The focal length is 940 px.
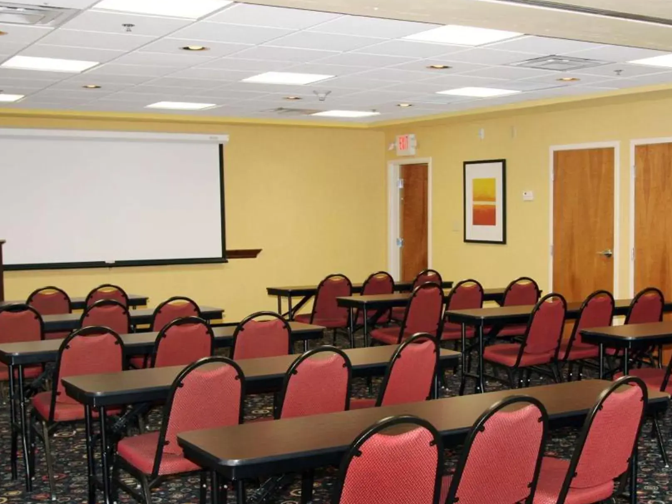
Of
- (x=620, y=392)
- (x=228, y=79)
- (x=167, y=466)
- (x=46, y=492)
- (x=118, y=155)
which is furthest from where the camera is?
(x=118, y=155)

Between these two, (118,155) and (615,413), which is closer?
(615,413)

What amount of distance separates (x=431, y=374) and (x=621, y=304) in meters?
3.84

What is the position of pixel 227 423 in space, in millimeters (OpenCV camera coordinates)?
(-488, 777, 4320)

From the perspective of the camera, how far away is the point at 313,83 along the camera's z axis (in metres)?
8.61

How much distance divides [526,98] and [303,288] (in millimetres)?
3125

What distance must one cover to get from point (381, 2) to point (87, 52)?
2890mm

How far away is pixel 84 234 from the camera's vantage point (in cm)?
1181

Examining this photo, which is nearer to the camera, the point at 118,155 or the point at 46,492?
the point at 46,492

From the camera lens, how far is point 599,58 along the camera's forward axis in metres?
6.99

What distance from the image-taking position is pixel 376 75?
8076 mm

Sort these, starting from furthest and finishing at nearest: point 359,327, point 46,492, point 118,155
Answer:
point 118,155 → point 359,327 → point 46,492

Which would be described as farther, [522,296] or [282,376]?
[522,296]

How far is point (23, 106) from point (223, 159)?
8.87ft

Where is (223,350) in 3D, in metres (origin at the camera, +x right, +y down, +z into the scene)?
(-1.25, 1.11, 10.72)

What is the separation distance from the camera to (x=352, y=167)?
44.5 feet

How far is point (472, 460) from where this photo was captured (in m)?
3.10

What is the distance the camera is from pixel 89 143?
11.8 meters

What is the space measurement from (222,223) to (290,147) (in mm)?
1439

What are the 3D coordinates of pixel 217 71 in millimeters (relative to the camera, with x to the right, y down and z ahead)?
(-960, -1480, 7855)

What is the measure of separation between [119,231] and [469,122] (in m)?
4.61

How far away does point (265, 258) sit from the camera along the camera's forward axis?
1299cm

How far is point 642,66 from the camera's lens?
291 inches
